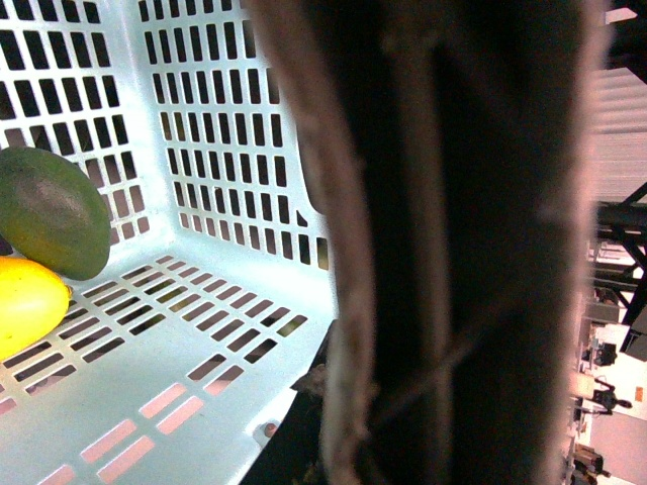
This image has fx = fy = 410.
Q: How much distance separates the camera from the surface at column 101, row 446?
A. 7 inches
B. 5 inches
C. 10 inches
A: A.
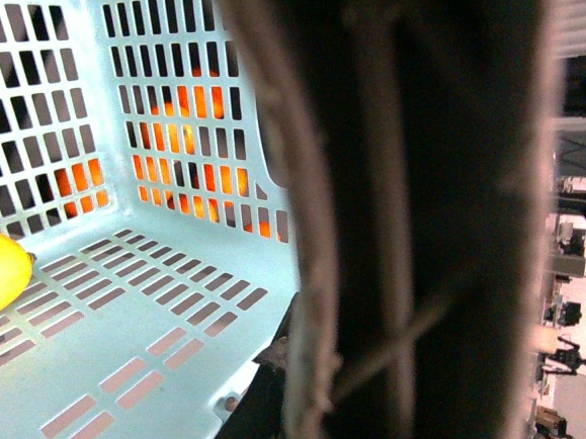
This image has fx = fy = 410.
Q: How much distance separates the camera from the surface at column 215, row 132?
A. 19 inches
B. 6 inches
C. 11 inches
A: C.
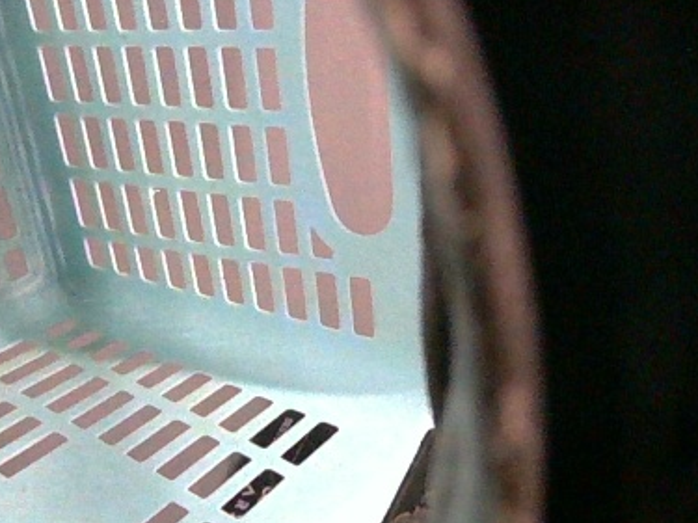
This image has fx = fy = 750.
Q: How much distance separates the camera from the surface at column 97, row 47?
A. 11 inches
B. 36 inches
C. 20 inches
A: A.
